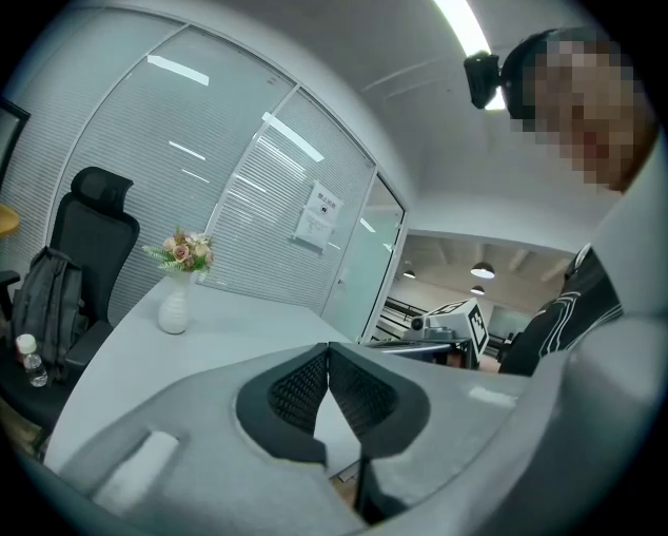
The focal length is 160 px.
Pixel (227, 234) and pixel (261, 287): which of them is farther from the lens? pixel (261, 287)
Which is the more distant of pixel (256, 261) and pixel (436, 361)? pixel (256, 261)
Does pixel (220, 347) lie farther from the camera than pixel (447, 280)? no
